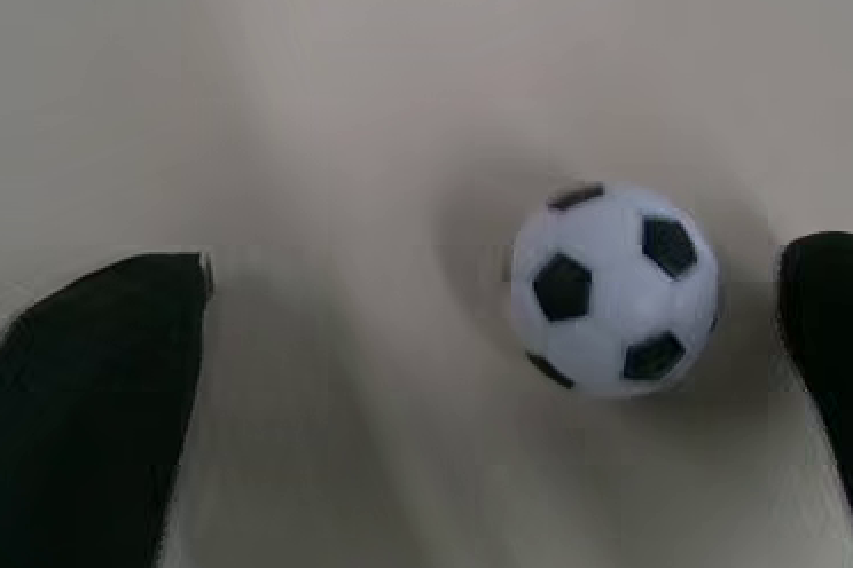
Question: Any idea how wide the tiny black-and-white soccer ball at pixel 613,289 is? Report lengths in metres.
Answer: Around 0.02 metres, I'd say.

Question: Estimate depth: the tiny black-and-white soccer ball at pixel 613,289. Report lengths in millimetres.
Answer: The depth is 88 millimetres.

